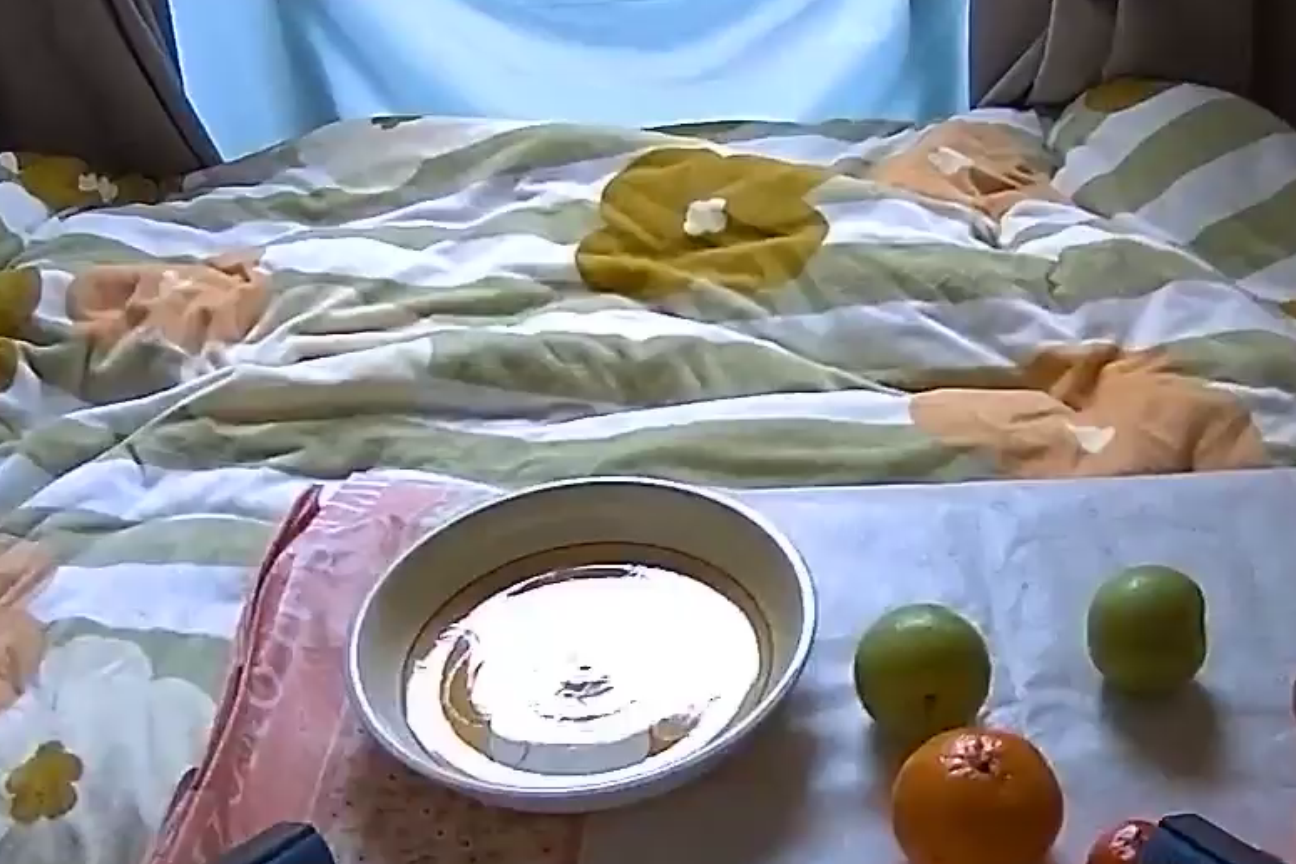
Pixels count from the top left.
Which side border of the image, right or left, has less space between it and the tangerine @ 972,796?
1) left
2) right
2)

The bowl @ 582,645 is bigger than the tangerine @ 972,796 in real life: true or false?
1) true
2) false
1)

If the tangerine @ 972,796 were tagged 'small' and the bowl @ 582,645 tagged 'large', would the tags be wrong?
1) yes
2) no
2)

